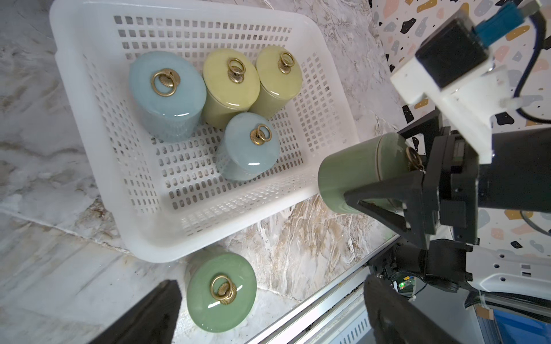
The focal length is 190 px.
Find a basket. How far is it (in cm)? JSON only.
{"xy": [173, 203], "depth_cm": 28.3}
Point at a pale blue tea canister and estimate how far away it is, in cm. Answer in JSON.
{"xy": [167, 84], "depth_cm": 20.9}
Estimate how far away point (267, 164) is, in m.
0.262
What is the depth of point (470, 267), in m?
0.345
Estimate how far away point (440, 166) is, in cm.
15.2
